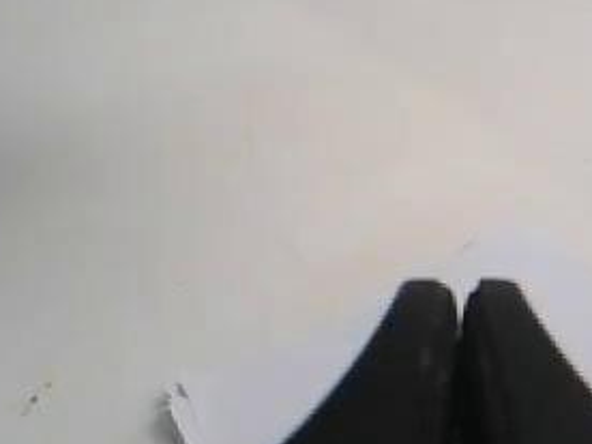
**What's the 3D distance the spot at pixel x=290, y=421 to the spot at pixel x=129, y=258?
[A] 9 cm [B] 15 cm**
B

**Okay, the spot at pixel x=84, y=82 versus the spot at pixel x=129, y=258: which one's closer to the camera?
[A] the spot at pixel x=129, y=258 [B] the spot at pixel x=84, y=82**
A

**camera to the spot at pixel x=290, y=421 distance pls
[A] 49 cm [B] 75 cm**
A

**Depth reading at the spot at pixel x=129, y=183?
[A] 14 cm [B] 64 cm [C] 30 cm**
B

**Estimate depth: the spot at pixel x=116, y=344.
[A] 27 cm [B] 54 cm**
B

